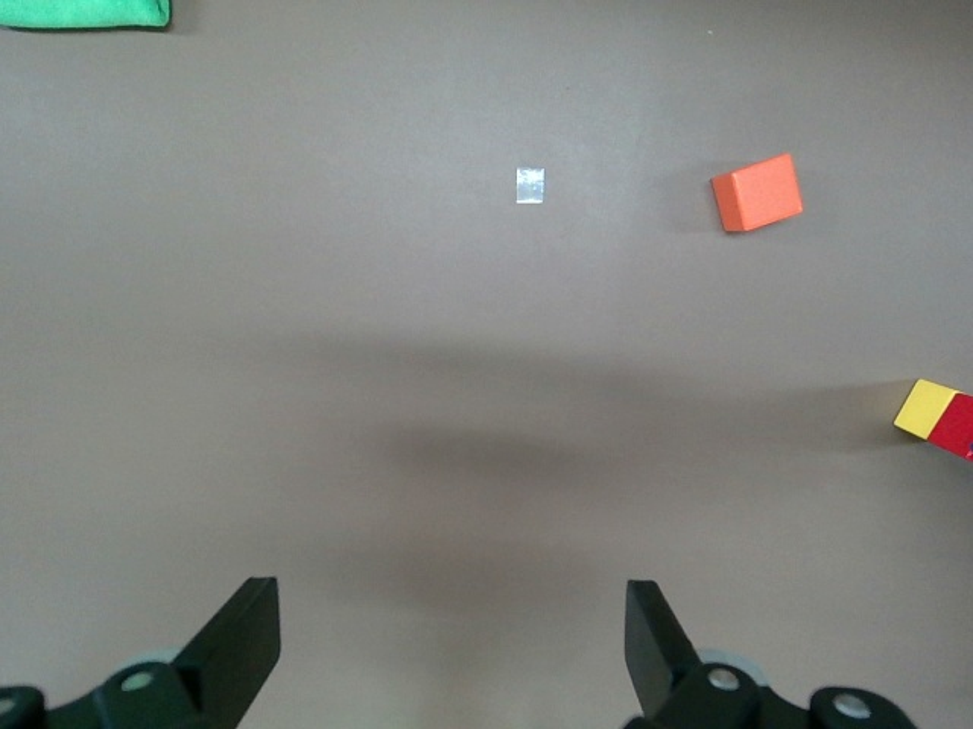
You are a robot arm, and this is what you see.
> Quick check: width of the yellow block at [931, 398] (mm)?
That'd be about 35 mm.
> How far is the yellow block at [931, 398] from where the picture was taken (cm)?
Depth: 53.5 cm.
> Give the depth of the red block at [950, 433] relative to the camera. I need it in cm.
That's 50.0 cm.
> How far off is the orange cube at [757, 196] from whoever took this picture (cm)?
48.0 cm.
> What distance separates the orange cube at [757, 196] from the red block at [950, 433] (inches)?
Roughly 10.4 in.
